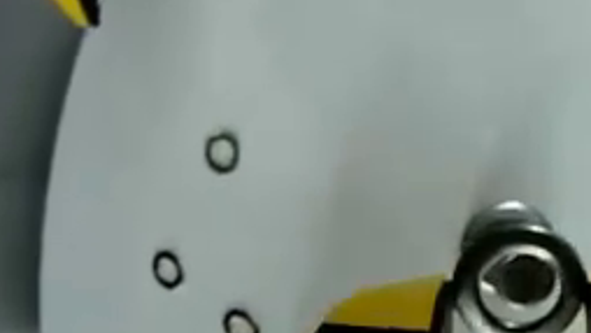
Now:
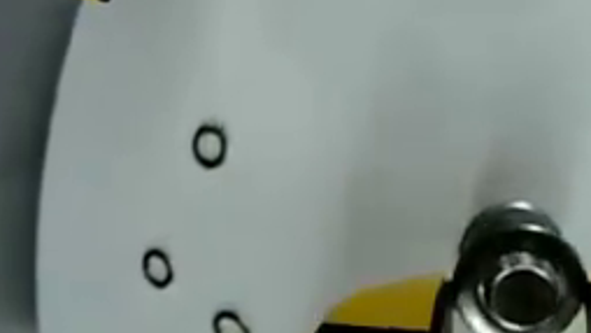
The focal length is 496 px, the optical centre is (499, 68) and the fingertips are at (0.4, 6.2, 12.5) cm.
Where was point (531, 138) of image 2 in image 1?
[524, 145]
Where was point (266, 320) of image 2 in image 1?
[274, 317]
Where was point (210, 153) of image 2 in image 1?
[223, 159]
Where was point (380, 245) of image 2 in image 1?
[380, 247]
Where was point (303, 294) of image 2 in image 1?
[308, 293]
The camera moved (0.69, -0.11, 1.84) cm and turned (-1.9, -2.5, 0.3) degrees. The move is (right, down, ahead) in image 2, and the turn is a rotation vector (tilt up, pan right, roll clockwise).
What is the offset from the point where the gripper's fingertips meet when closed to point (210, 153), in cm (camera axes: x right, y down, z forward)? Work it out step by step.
In image 1: (223, 159)
Lens distortion: too large to triangulate
Depth: about 17.8 cm
Right of the camera: about -12.0 cm
Down from the camera: about 3.5 cm
Offset = (right, down, depth) - fingertips = (-12.0, 3.5, 17.8) - (0.4, 6.2, 12.5) = (-12.4, -2.7, 5.3) cm
Between the fingers? no
